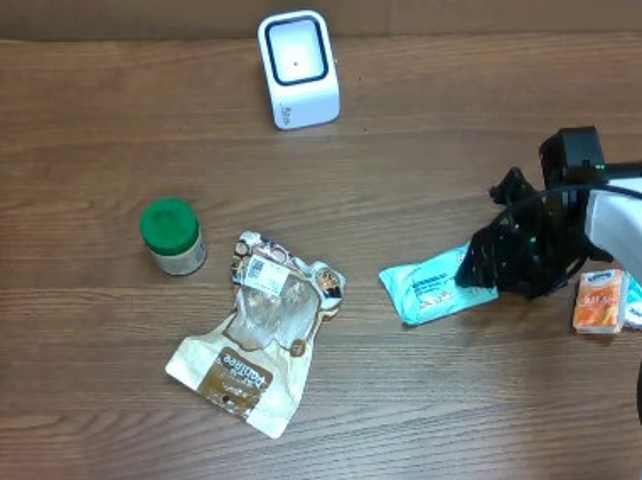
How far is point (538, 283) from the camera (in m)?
0.858
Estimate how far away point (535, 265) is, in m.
0.828
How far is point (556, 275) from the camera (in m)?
0.874
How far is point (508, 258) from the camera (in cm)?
85.0
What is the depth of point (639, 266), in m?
0.604
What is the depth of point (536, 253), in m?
0.817
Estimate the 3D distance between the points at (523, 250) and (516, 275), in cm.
3.1
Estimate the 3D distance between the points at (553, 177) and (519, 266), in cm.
10.4
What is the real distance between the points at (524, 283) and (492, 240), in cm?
6.1
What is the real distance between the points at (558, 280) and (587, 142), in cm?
16.6
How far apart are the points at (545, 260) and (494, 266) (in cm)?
5.4
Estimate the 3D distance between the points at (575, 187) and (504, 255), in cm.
15.6
